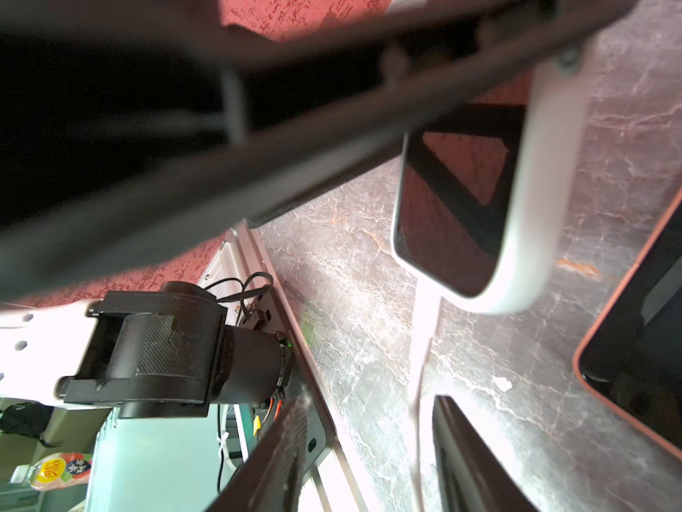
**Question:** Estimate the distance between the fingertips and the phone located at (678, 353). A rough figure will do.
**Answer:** about 0.14 meters

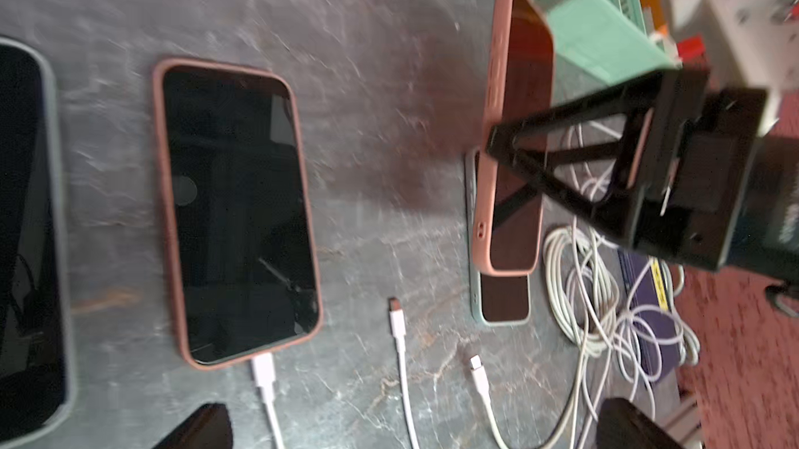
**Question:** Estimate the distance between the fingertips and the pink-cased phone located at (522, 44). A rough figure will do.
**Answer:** about 0.20 meters

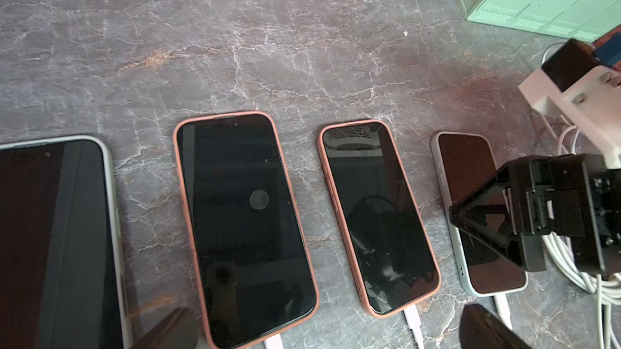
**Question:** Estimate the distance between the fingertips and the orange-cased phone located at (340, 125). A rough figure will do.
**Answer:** about 0.17 meters

